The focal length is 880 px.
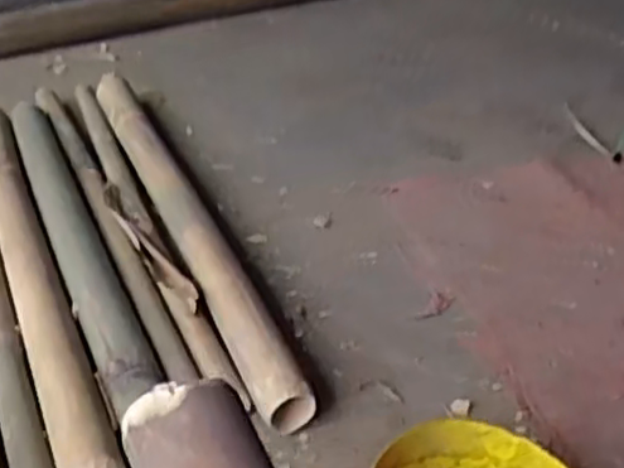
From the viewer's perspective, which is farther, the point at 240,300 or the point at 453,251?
the point at 453,251

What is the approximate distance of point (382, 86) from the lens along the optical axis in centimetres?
118.6

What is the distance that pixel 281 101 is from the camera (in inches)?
45.44

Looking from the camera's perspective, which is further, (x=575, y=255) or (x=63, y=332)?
(x=575, y=255)

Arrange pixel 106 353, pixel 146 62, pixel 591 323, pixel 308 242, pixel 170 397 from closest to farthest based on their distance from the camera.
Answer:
pixel 170 397 < pixel 106 353 < pixel 591 323 < pixel 308 242 < pixel 146 62

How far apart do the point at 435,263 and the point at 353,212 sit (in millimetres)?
117

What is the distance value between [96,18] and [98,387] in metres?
0.724

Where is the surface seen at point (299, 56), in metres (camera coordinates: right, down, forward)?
(-0.019, -0.246, 1.234)

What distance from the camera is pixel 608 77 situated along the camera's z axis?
3.952ft

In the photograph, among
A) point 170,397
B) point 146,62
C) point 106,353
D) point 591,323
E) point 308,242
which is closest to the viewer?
point 170,397

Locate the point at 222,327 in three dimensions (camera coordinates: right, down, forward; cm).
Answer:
(-8.2, 8.5, 79.6)

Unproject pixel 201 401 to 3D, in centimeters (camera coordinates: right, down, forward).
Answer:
(-4.6, 6.9, 36.1)

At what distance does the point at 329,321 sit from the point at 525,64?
551 mm

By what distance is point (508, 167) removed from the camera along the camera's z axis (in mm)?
1044

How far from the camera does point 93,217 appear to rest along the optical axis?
36.64 inches

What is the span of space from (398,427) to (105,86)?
60.8 centimetres

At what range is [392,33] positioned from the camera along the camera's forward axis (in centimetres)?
126.9

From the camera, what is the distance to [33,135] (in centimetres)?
104.3

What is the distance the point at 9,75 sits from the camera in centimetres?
125.2

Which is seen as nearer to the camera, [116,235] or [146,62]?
[116,235]

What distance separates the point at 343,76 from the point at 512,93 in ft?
0.715

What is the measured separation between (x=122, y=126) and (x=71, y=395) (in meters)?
0.423

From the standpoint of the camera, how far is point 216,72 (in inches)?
47.13
